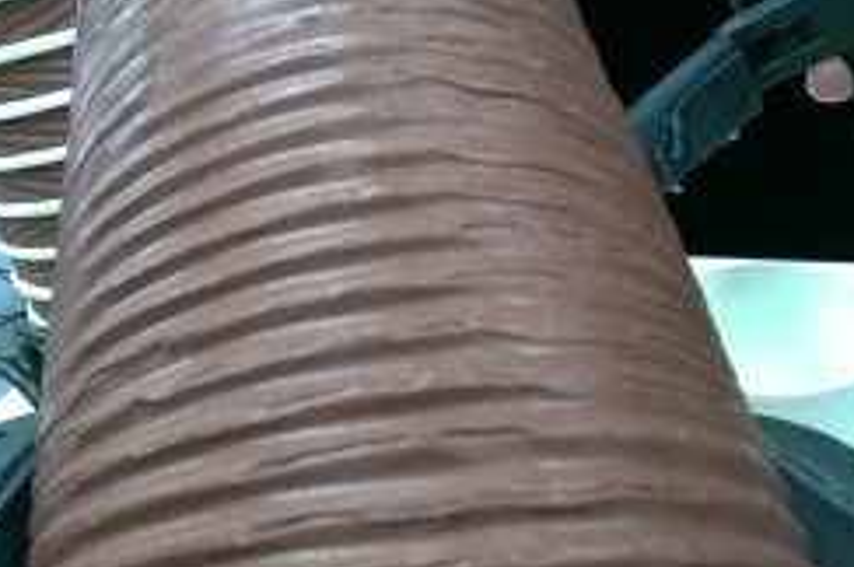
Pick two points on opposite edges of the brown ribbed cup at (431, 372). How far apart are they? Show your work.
True size ~ 6.2 cm
Opposite edges: (50, 372), (729, 372)
Size in pixels = 729 - 50 = 679 px
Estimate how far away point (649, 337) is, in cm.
6.2
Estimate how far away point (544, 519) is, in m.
0.051
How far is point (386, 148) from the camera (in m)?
0.063
